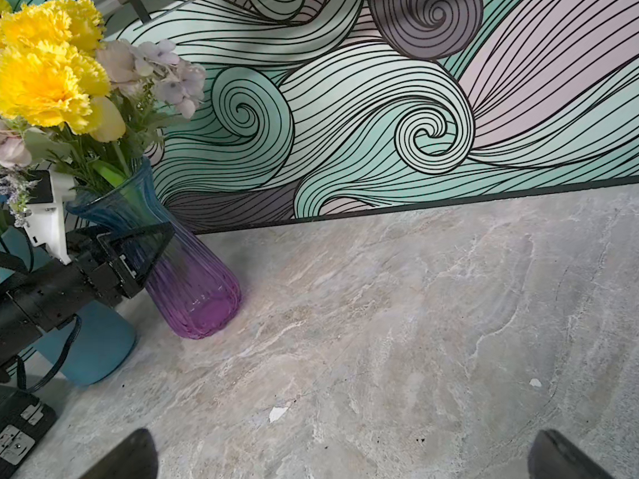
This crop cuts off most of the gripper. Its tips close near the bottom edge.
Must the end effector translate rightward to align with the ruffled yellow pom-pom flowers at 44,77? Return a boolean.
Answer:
false
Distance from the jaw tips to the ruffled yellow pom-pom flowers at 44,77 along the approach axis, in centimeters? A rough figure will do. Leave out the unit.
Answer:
25
